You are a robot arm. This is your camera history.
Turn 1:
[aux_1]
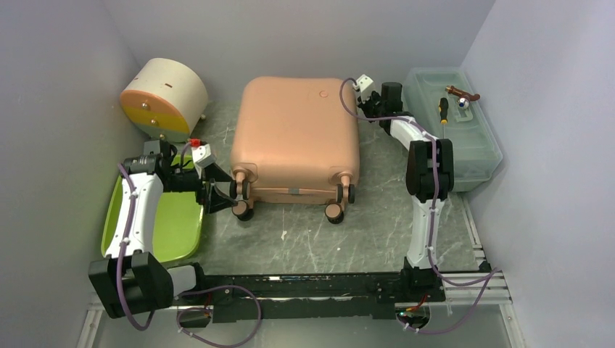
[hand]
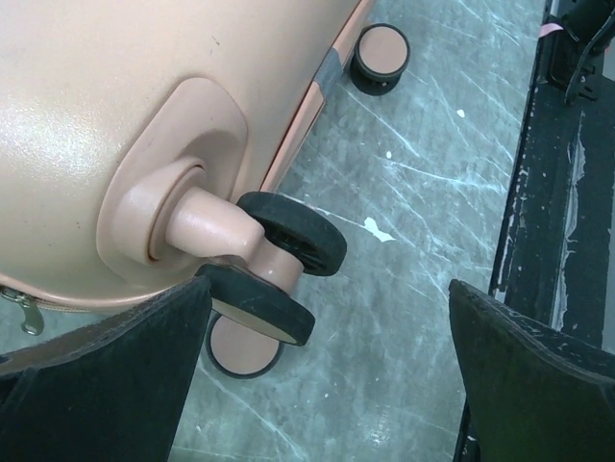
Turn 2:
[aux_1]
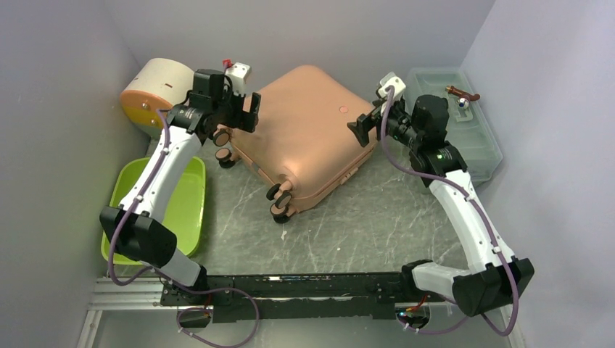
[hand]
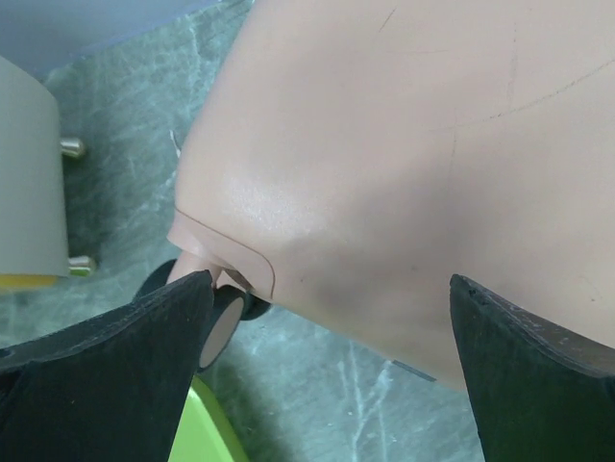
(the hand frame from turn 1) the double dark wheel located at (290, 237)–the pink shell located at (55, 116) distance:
95 millimeters
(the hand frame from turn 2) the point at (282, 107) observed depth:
208 millimeters
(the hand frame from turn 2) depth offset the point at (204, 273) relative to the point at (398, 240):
-48 millimeters
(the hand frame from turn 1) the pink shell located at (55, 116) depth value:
156 millimeters
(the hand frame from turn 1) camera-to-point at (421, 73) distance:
456 millimeters
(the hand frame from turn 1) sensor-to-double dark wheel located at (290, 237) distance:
174 millimeters
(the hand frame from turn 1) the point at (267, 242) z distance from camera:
170 millimeters
